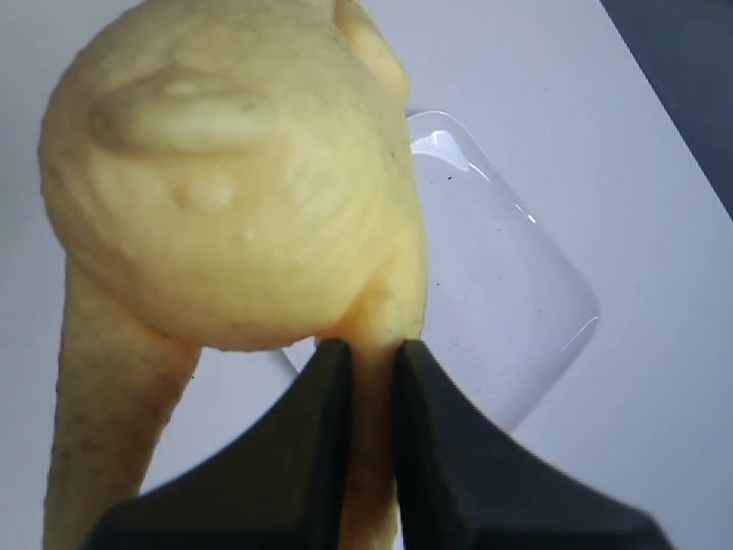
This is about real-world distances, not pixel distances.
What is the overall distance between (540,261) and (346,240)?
16.18 inches

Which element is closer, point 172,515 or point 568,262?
point 172,515

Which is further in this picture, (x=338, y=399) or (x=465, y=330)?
(x=465, y=330)

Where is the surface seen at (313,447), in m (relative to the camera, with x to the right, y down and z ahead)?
(-0.007, 0.025, 0.074)

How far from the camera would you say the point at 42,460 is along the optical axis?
327 millimetres

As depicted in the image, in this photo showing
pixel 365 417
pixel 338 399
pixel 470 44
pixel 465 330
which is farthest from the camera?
pixel 470 44

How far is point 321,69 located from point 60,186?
0.051 metres

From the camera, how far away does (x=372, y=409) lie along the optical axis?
4.49 inches

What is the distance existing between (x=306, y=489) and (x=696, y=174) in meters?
0.666

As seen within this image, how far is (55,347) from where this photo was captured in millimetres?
347

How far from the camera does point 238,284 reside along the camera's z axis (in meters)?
0.101

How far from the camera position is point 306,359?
391 mm

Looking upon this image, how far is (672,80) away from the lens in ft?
2.669

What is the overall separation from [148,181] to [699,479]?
0.546m

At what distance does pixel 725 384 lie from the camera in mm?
529

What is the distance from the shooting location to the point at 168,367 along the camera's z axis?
0.114 m

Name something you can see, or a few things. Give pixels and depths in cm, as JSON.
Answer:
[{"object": "chicken", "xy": [230, 185], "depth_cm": 9.6}, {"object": "plate", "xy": [493, 288], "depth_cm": 46.3}]

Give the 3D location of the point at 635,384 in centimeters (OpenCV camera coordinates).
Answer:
(23.4, 11.4, 49.3)
